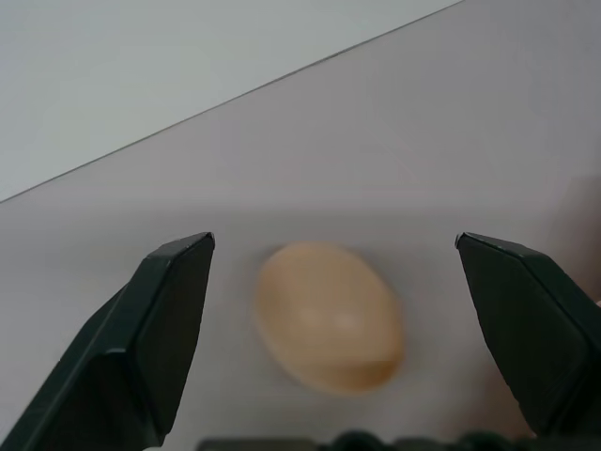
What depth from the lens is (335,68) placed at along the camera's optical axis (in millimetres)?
192

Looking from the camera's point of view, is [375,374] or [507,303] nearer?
[507,303]

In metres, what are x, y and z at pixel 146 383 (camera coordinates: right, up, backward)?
(-0.026, -0.027, -0.062)

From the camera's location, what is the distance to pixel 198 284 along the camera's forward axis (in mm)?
89

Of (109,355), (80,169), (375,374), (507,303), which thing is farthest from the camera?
(80,169)

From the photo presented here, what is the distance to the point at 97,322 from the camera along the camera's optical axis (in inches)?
2.46

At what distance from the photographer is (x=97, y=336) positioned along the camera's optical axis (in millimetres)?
60

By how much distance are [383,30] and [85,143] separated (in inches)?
6.50

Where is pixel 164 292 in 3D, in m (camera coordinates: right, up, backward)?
(-0.025, -0.012, -0.068)

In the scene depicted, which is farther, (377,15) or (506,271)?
(377,15)

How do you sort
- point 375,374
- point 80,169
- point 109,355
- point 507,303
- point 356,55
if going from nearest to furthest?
point 109,355 → point 507,303 → point 375,374 → point 80,169 → point 356,55

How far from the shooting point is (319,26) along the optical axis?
20.1cm

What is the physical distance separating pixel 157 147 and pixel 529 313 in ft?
0.498

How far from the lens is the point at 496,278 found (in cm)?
8.3

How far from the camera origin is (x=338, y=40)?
0.653 feet

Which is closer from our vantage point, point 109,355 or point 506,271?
point 109,355

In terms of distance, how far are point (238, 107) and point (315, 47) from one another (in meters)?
0.057

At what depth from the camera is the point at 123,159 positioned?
0.161 m

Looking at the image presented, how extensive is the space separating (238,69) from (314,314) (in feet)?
0.446

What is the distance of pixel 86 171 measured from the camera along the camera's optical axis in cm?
15.7

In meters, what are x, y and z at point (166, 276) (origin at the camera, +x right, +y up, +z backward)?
(-0.025, -0.010, -0.071)

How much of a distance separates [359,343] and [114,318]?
66 mm
